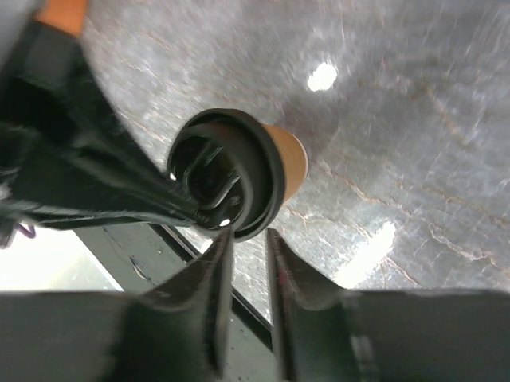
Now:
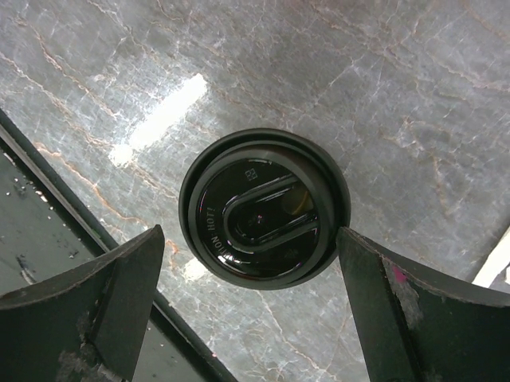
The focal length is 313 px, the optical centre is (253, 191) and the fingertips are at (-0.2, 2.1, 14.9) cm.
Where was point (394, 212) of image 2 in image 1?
[400, 157]
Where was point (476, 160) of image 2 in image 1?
[481, 72]
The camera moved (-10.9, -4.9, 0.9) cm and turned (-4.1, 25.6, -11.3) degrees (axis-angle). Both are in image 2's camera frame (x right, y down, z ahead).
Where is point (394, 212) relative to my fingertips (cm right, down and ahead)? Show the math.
Match in image 1: (400, 157)
Lens distortion: small
Without the rotation = (400, 157) rotated by (4.1, -25.6, 11.3) degrees = (257, 152)
Disparity in x = 257 - 394 = -137 px
Pixels from centre = 257 - 253 = 4 px
Depth = (focal length × move right - pixels from centre × move ahead) / disparity = (313 × (-10.9) - 4 × 0.9) / (-137) = (-3411.7 - 3.6) / (-137) = -3415.3 / (-137) = 24.9 cm
Right of the camera = (x - centre x) × depth / focal length = (394 - 253) × 24.9 / 313 = 11.2 cm
Down from the camera = (y - centre y) × depth / focal length = (212 - 191) × 24.9 / 313 = 1.7 cm
Offset = (right, down, depth) - fingertips = (11.2, 1.7, 24.9) - (-0.2, 2.1, 14.9) = (11.4, -0.4, 10.0) cm
Between the fingers? no
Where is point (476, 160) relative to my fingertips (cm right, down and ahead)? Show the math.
Match in image 1: (481, 72)
Lens distortion: small
Without the rotation = (481, 72) rotated by (4.1, -25.6, 11.3) degrees = (331, 98)
Disparity in x = 331 - 476 = -145 px
Pixels from centre = 331 - 253 = 78 px
Depth = (focal length × move right - pixels from centre × move ahead) / disparity = (313 × (-10.9) - 78 × 0.9) / (-145) = (-3411.7 - 70.2) / (-145) = -3481.9 / (-145) = 24.0 cm
Right of the camera ≈ 17.4 cm
Down from the camera ≈ -2.4 cm
Offset = (right, down, depth) - fingertips = (17.4, -2.4, 24.0) - (-0.2, 2.1, 14.9) = (17.6, -4.5, 9.1) cm
Between the fingers? no
